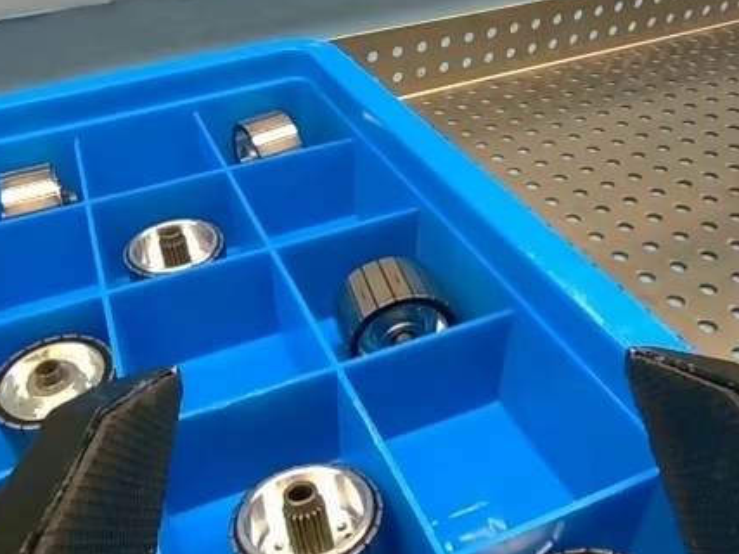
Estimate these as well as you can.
> Which is closer to the camera if you compare the spot at (355, 167) and the metal rollers @ (305, 525)?
metal rollers @ (305, 525)
> Tell me how far it is between the metal rollers @ (305, 525) and the spot at (516, 215). I need it in cm. Leave out the unit.
9.7
> Give me the depth of the spot at (182, 191). I need it in cm. Leave out the unit.
24.3
> Is the spot at (594, 241) less than 60 cm out from the lens? Answer yes or no.
Yes.
